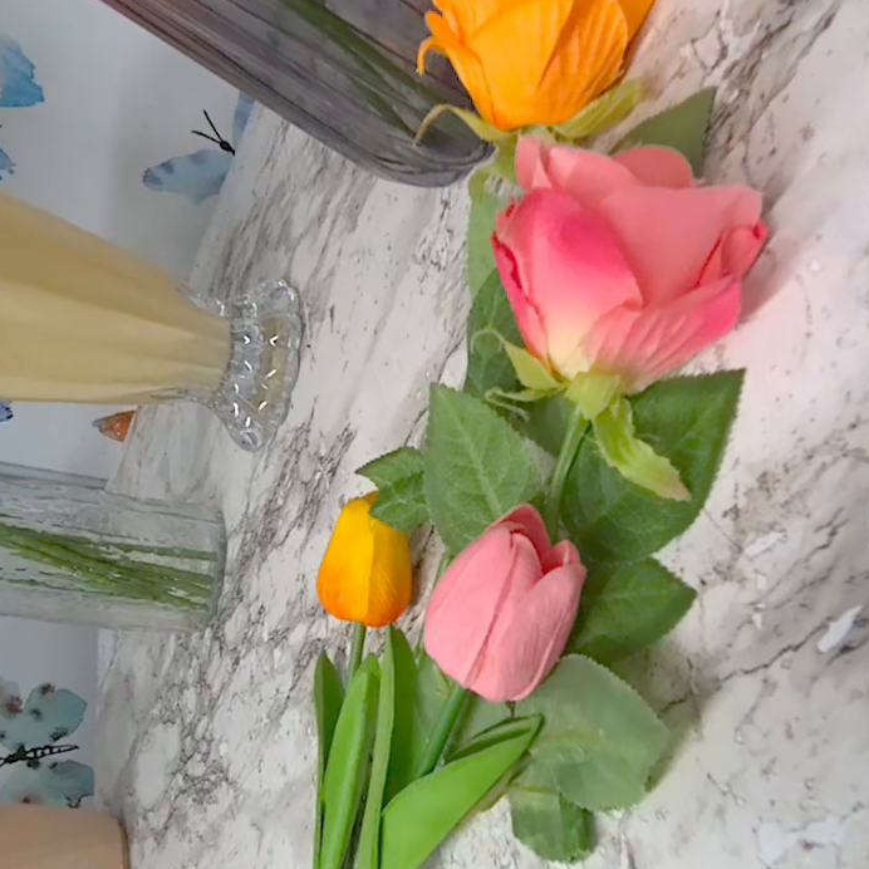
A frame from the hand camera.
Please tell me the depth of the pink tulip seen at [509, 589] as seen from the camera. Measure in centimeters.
21

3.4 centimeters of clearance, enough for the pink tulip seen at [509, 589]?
no

